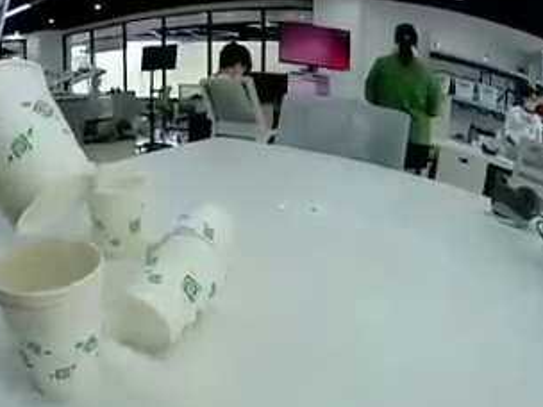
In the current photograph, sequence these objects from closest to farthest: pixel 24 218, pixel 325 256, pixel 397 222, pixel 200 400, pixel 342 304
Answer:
pixel 24 218 < pixel 200 400 < pixel 342 304 < pixel 325 256 < pixel 397 222

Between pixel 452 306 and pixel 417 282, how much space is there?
0.156 ft

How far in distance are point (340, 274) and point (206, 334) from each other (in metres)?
0.158

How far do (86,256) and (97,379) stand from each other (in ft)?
0.268

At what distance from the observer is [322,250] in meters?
0.407

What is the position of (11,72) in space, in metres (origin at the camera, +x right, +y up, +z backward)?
(-0.126, 0.073, -0.151)

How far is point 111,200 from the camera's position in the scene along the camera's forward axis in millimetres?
353

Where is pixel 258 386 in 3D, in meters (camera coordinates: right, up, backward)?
(-0.003, -0.119, -0.228)

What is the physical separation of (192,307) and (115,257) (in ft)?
0.457

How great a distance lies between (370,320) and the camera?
1.014ft

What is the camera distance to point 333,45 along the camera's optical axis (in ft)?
10.954

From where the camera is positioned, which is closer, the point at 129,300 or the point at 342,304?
the point at 129,300

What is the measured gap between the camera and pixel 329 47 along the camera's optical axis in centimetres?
333.6

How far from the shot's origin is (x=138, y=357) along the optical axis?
0.756 ft

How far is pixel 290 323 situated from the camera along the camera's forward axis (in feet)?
0.957

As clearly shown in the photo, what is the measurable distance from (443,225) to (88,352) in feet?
1.645

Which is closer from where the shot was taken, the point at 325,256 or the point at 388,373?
the point at 388,373

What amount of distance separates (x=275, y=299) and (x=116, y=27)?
5293 mm

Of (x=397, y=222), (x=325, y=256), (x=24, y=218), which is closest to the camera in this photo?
(x=24, y=218)

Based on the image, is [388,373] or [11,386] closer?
[11,386]

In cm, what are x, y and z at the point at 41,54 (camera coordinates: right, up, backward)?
(-302.4, 222.3, -428.7)

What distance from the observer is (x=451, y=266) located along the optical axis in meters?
0.416

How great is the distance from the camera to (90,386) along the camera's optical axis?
0.645 feet
